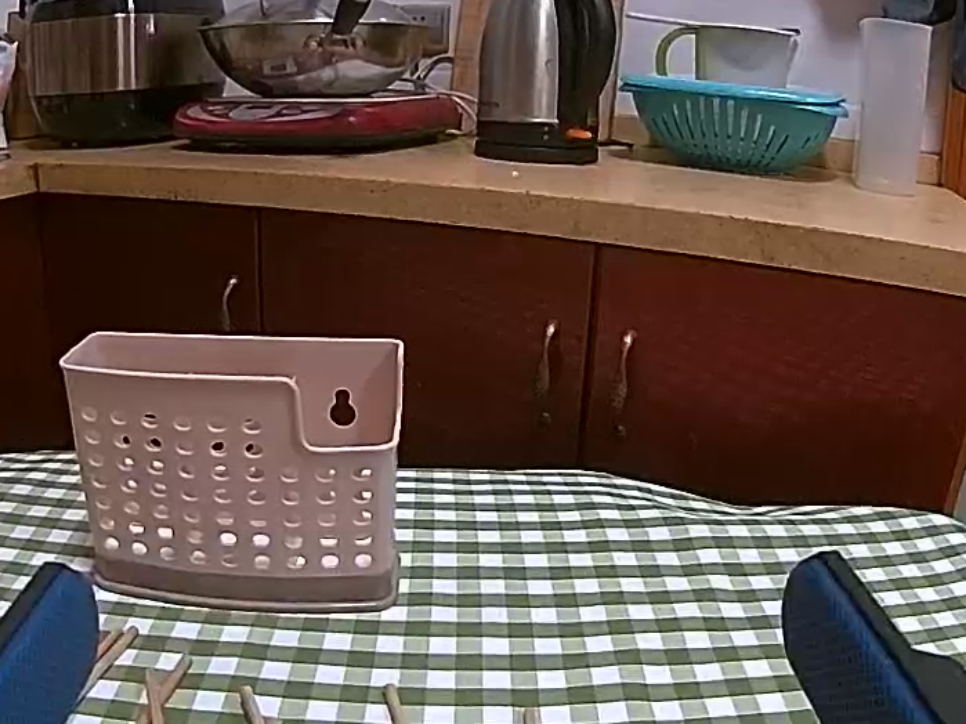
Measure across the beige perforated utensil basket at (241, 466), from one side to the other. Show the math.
Physical size ≈ 15.6 cm
Opposite edges: (225, 604), (233, 336)
Apparent size = sqrt((233 - 225)^2 + (604 - 336)^2) = 268 px
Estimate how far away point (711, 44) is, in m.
0.985
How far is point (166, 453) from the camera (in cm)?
43.5
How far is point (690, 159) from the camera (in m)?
1.004
